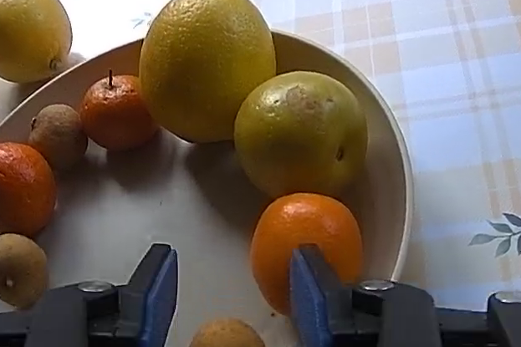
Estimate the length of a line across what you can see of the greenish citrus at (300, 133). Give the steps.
Real size ≈ 4.6 cm
Edge pixels: (233, 134), (368, 133)
Size in pixels = √((368 - 233)² + (134 - 133)²) = 135 px
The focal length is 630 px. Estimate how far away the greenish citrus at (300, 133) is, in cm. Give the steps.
Distance = focal length × real size / size in pixels = 630 × 4.6 / 135 = 21.5 cm
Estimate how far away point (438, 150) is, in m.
0.232
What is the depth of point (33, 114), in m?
0.287
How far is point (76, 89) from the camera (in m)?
0.292
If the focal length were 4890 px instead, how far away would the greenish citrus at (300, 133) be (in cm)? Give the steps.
Distance = focal length × real size / size in pixels = 4890 × 4.6 / 135 = 166.6 cm
